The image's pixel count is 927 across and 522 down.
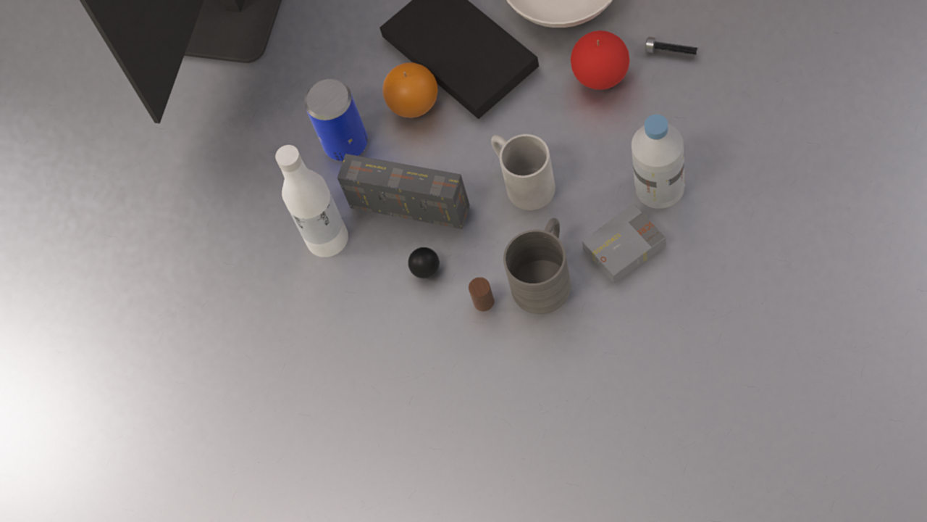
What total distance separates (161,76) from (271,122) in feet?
0.587

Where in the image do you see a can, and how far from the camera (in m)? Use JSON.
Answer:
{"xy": [336, 119], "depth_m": 2.109}

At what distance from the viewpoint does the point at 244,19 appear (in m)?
2.336

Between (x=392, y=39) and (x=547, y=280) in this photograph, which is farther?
(x=392, y=39)

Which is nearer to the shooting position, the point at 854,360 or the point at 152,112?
the point at 854,360

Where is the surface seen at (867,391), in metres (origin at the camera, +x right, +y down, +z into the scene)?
(0.510, 0.164, 1.952)

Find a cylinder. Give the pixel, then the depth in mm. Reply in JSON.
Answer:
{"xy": [481, 293], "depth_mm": 2037}

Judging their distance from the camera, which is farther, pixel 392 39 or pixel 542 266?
pixel 392 39

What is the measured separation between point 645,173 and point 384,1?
0.540 meters

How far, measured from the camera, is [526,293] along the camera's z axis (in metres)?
2.010

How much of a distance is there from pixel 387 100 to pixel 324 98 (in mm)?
110

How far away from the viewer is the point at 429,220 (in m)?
2.139

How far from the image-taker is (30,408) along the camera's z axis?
2.109m

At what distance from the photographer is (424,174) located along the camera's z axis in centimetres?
208.0

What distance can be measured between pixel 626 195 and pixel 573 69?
0.649 ft

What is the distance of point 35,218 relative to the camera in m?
2.244

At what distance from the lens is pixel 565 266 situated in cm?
200.1

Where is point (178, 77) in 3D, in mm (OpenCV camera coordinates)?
(-427, -275, 2319)

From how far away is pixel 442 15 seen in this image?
226.8 cm
